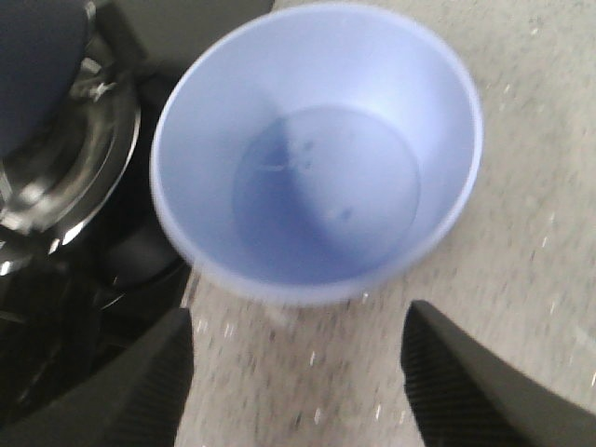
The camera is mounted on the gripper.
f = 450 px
Relative move from jaws to the light-blue bowl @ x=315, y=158, in centimetres?

right: 1.0, up: 0.7, forward: 16.3

